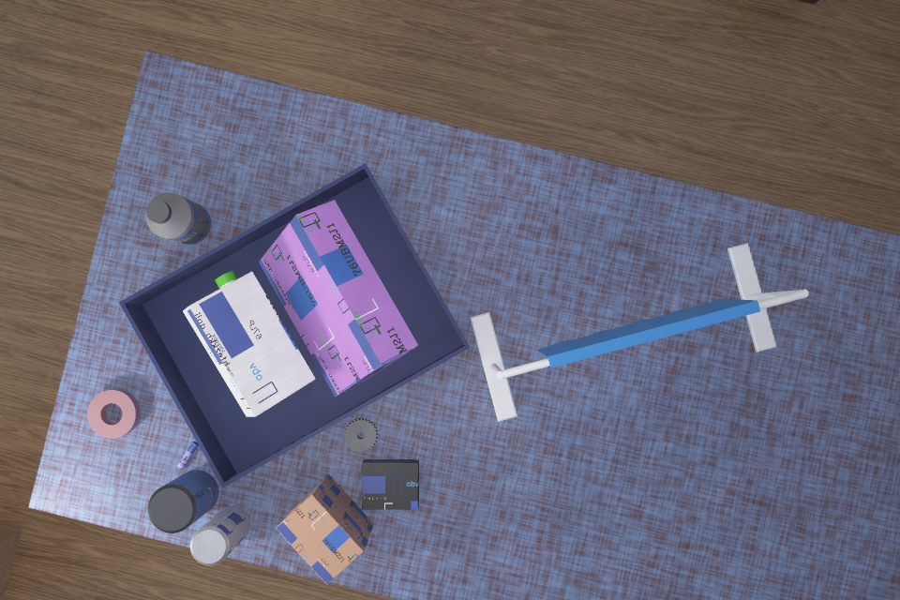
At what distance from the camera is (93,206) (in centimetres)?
225.0

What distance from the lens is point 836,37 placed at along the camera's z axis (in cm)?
225.7

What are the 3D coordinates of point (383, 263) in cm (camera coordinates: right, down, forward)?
(-9.9, -5.4, 130.6)

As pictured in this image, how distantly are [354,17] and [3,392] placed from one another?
51.99 inches

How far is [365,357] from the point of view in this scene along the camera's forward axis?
114.0 centimetres

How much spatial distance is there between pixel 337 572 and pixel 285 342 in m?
0.312

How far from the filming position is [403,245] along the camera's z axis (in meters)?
1.307

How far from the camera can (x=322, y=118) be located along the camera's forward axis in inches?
51.74

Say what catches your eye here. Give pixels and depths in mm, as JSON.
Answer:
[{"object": "can", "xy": [220, 535], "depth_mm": 1167}]

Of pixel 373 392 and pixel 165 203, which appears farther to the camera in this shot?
pixel 373 392

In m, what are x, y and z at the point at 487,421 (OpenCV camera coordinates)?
(0.057, 0.181, 1.304)

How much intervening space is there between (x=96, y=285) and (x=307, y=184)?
35.0cm

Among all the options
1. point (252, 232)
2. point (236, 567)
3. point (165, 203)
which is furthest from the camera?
point (236, 567)

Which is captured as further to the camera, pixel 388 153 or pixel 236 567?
pixel 236 567

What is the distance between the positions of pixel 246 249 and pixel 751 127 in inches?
58.38

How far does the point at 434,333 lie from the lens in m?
1.304

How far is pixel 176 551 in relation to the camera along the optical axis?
223.0 cm

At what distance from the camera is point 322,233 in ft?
3.741
